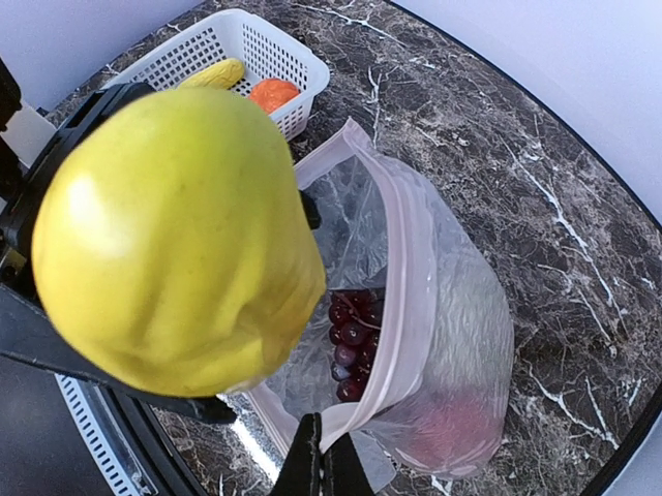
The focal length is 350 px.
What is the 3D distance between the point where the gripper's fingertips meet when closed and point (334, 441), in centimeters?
1.9

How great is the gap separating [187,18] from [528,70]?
68.6 cm

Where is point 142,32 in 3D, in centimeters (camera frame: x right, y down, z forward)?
(-40.9, -49.4, 63.5)

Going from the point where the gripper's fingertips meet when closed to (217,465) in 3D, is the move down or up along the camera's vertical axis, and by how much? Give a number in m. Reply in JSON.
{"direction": "down", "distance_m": 0.194}

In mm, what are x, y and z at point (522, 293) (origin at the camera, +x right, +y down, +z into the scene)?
(239, 54, 371)

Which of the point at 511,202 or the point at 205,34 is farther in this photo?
the point at 205,34

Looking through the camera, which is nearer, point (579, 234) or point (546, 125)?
point (579, 234)

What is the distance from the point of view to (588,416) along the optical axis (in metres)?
0.309

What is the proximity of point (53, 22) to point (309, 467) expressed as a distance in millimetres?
862

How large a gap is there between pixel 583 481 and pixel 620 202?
389 mm

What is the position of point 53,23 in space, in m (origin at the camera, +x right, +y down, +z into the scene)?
(-0.555, -0.467, 0.482)

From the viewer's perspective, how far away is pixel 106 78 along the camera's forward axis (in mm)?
591

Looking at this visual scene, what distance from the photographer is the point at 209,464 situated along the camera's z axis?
1.113ft

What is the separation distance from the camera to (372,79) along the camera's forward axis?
1.636 feet

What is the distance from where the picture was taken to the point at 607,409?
307 mm

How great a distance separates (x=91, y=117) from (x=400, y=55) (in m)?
0.539

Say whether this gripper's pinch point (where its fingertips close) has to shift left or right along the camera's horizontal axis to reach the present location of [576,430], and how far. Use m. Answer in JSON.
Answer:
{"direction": "right", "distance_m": 0.303}

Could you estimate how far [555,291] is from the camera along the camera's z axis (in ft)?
1.202

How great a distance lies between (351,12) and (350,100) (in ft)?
0.797

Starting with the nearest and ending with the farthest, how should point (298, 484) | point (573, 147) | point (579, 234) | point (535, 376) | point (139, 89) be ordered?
point (298, 484) < point (139, 89) < point (535, 376) < point (579, 234) < point (573, 147)

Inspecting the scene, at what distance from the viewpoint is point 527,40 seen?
16.65 inches

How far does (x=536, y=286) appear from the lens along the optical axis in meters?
0.371

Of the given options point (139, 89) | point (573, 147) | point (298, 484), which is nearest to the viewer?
point (298, 484)

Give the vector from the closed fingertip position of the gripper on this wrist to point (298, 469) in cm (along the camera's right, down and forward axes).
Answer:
(-0.5, -0.5, -2.9)

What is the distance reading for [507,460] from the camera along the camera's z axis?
309mm

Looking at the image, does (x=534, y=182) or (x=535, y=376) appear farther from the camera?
(x=534, y=182)

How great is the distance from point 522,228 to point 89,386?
1.967ft
